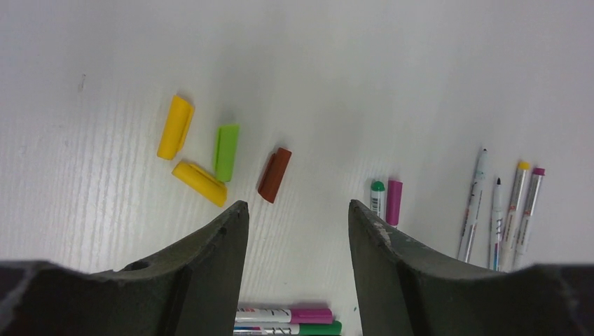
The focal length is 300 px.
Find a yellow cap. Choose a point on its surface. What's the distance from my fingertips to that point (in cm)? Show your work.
Where the fingertips would meet: at (297, 206), depth: about 14.9 cm
Yellow cap: at (176, 129), depth: about 19.9 cm
Ahead = object depth - fingertip depth = 19.9 - 14.9 = 5.0 cm
Right of the fingertips: about -8.1 cm
Down from the fingertips: about -4.5 cm
Straight-line distance = sqrt(ahead^2 + right^2 + down^2) = sqrt(5.0^2 + (-8.1)^2 + (-4.5)^2) = 10.5 cm
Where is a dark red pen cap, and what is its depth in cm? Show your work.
Pixel: (277, 164)
Opposite edges: (264, 198), (283, 149)
Size in the image = sqrt((283 - 264)^2 + (198 - 149)^2) = 53 px
Actual size: about 4.0 cm
Depth = focal length * actual size / size in the image = 300 * 4.0 / 53 = 22.6 cm
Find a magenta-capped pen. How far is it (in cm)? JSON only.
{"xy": [394, 185], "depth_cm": 26.8}
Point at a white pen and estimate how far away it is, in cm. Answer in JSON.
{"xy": [468, 229], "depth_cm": 31.4}
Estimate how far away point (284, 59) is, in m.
0.22
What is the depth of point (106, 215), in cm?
20.1
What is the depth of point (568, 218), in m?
0.38
